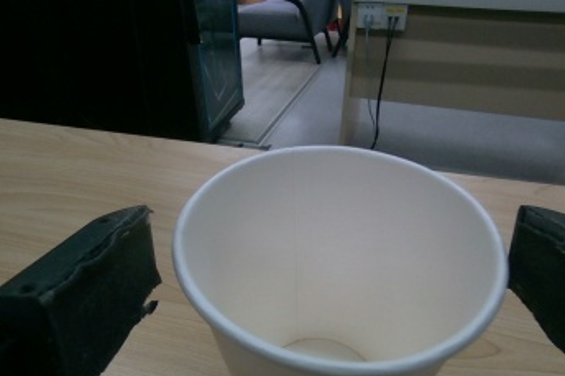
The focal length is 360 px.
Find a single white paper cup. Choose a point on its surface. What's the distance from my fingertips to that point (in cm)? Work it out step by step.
Where the fingertips would meet: pixel (327, 217), depth ≈ 11.2 cm
Single white paper cup: pixel (339, 278), depth ≈ 15.6 cm
Forward = object depth − fingertip depth = 15.6 − 11.2 = 4.4 cm
Right of the fingertips ≈ 0.9 cm
Down from the fingertips ≈ 2.9 cm
Straight-line distance = √(forward² + right² + down²) = √(4.4² + 0.9² + 2.9²) = 5.3 cm
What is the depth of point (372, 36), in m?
1.318
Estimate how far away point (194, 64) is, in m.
1.409
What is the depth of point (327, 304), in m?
0.168
